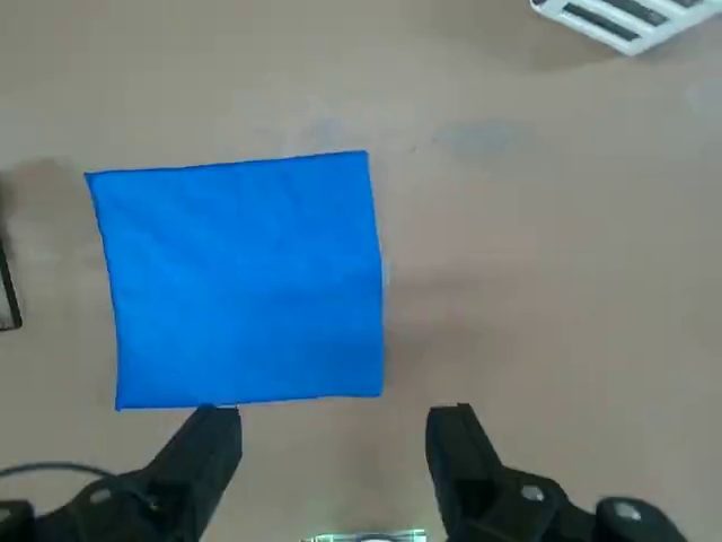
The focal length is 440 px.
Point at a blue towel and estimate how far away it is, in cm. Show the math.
Location: (244, 264)
Edge pixels: (112, 293), (380, 272)
Size in the image = √((380 − 112)² + (293 − 272)²) = 269 px
Physical size ≈ 38.1 cm
Distance from the camera = focal length × physical size / size in the image = 440 × 38.1 / 269 = 62.3 cm
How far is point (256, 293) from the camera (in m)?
0.617
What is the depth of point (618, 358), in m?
0.648
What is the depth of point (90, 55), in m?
0.563
